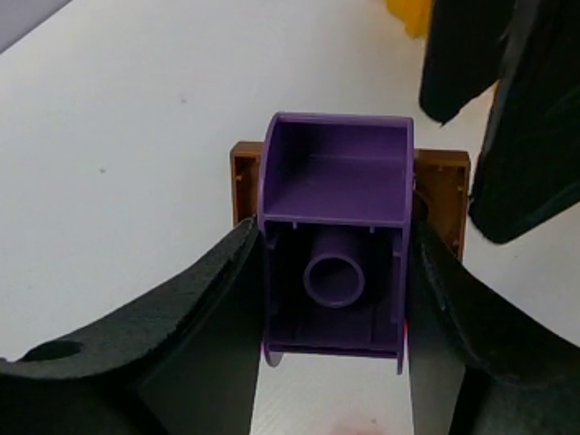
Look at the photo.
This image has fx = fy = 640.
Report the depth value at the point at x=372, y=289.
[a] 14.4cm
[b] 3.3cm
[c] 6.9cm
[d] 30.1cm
[a]
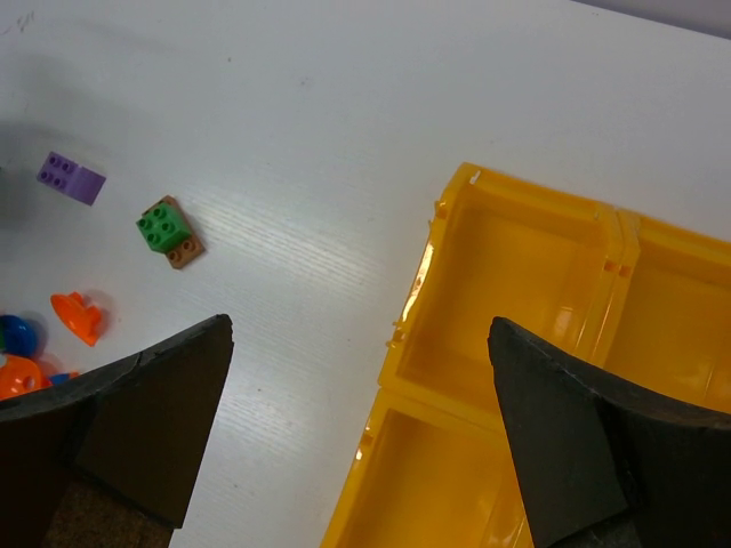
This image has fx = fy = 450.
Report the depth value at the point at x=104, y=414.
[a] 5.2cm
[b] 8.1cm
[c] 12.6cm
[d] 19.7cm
[b]
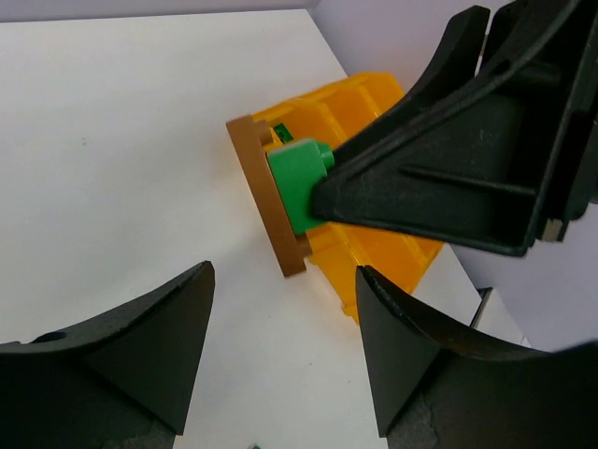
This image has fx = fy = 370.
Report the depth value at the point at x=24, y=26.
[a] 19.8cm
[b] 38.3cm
[b]
